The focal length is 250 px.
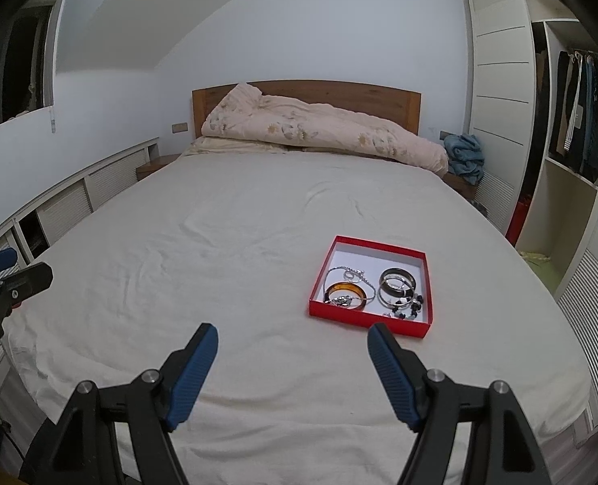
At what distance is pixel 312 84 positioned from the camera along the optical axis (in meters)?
1.599

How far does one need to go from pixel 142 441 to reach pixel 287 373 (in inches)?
11.34

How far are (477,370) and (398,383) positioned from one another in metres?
0.353

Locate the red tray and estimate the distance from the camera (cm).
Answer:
[367,315], 35.3 cm

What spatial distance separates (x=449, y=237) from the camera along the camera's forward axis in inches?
24.99

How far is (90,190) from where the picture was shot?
1255mm

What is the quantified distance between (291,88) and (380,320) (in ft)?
6.008

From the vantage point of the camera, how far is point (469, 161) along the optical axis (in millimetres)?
1432

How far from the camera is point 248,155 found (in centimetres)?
143.8

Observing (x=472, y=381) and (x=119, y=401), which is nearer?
(x=119, y=401)

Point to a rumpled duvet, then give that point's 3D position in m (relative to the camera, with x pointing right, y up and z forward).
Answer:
(321, 127), at (0.138, 0.702, 1.397)

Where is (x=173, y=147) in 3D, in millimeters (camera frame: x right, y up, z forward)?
(-1164, 917, 2008)

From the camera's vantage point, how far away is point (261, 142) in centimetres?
151.0

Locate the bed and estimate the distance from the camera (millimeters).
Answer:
(224, 246), 570 millimeters

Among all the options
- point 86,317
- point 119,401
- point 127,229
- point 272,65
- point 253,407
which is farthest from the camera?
point 272,65

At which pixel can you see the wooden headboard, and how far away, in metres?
(377,91), 1.562 metres

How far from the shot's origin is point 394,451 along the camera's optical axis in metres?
0.196

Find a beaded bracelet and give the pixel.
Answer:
(412, 305)

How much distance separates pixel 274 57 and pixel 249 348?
1.999 meters

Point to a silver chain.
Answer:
[347, 274]

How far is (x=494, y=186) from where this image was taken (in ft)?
4.258

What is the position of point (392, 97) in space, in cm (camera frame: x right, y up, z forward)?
(71.5, 111.4, 156.5)

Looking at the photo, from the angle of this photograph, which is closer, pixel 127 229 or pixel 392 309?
pixel 392 309
